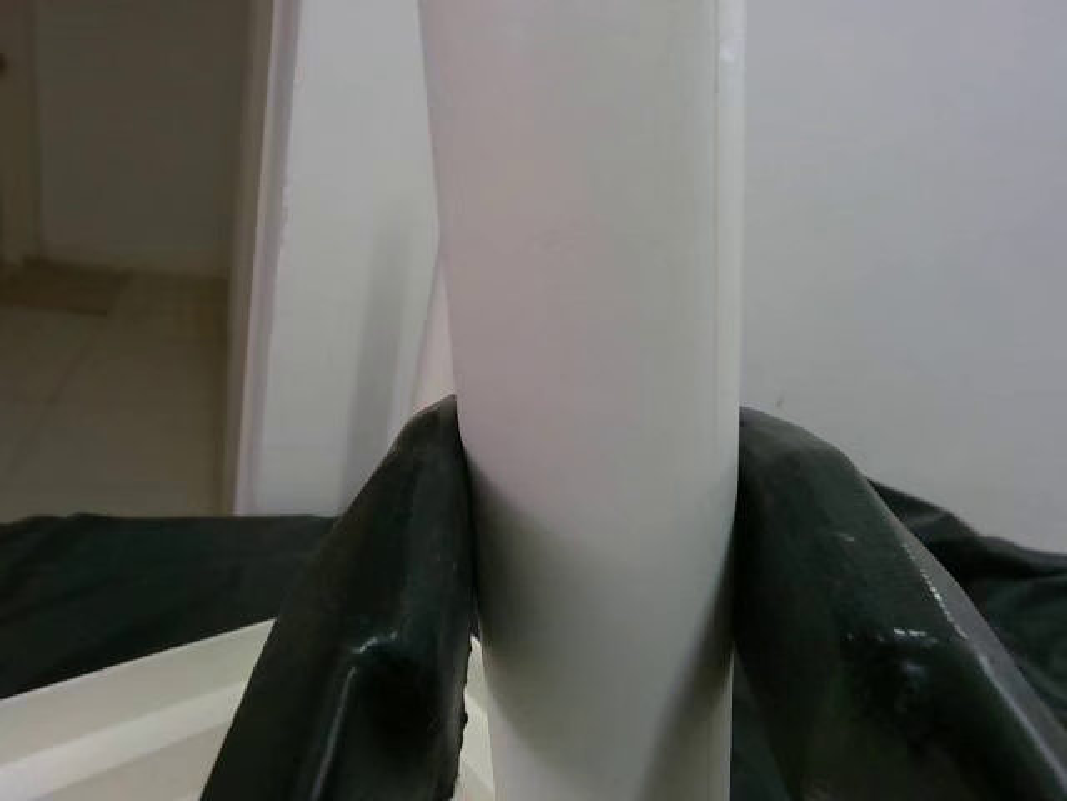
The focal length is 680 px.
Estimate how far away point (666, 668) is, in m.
0.074
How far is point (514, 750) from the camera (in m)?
0.085
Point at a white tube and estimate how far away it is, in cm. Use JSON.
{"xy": [587, 117], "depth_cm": 6.2}
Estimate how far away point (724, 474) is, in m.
0.071
